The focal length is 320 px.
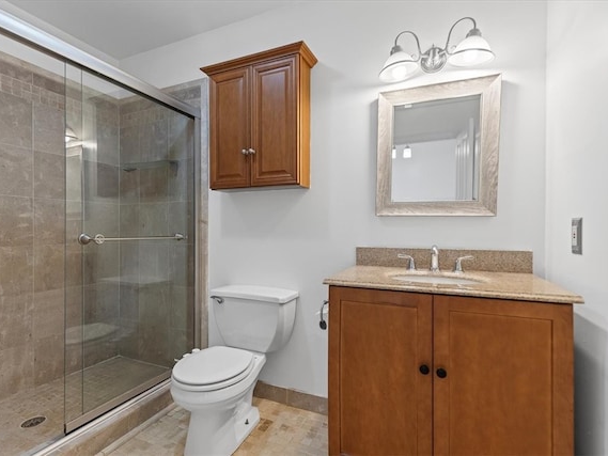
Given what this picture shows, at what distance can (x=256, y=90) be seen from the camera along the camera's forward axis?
181 centimetres

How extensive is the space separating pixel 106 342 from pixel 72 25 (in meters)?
2.18

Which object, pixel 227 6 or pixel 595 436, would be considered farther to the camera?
pixel 227 6

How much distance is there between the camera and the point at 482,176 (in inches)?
61.6

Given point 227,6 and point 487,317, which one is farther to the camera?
point 227,6

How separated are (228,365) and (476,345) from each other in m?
1.07

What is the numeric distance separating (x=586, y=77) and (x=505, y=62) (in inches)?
19.5

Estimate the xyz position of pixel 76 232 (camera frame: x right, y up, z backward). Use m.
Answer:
(-1.37, -0.03, -1.85)

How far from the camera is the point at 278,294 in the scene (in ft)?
6.00

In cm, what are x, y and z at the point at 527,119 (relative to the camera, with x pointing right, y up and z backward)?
(105, 51, -152)

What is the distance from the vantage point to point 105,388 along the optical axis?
5.87ft

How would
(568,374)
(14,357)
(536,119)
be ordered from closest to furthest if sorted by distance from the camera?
(568,374) < (536,119) < (14,357)

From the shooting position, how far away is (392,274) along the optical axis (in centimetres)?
149

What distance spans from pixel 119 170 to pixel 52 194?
487 mm

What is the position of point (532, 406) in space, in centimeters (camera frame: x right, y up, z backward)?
(71, -56, -101)

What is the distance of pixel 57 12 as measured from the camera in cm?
198

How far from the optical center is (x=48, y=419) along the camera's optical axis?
5.48ft

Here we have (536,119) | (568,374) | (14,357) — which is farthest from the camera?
(14,357)

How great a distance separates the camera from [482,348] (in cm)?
106

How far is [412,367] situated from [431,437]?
0.79 ft

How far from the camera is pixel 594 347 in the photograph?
1.06 metres

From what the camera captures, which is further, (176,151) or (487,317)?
(176,151)

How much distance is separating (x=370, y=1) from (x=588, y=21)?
1.06 m
